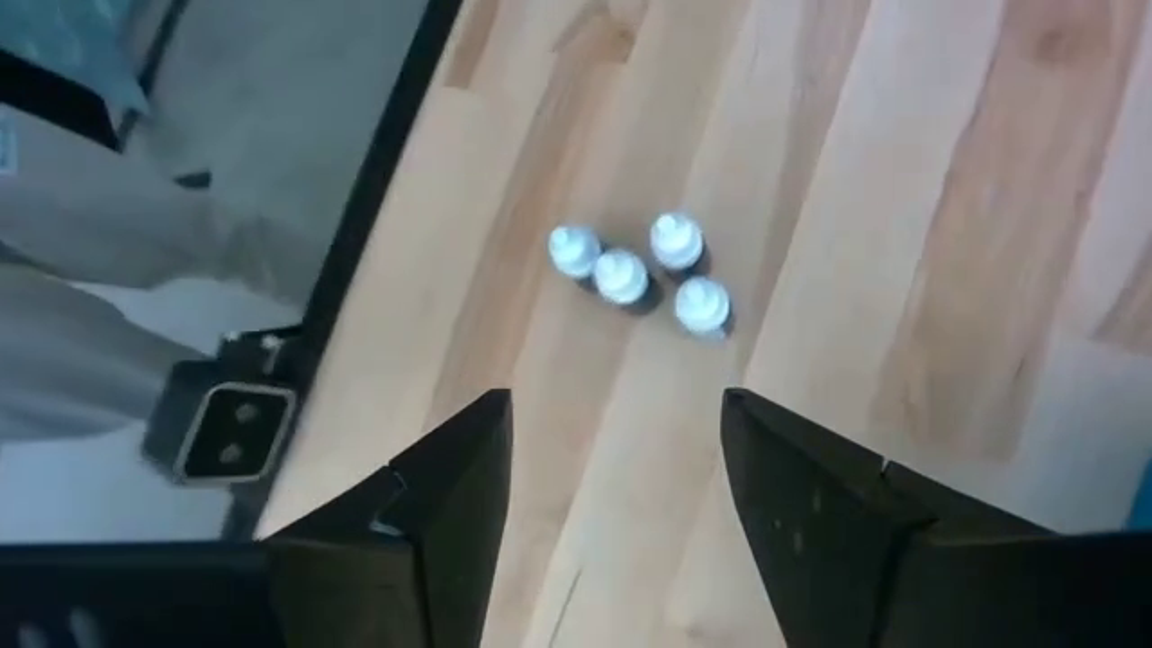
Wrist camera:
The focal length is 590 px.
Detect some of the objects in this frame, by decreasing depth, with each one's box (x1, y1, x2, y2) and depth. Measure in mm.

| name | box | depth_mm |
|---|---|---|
| small white bottle | [549, 225, 601, 290] | 205 |
| small white bottle | [594, 248, 661, 315] | 201 |
| small white bottle | [650, 212, 711, 281] | 193 |
| small white bottle | [675, 277, 733, 340] | 193 |
| blue object | [1129, 461, 1152, 531] | 173 |

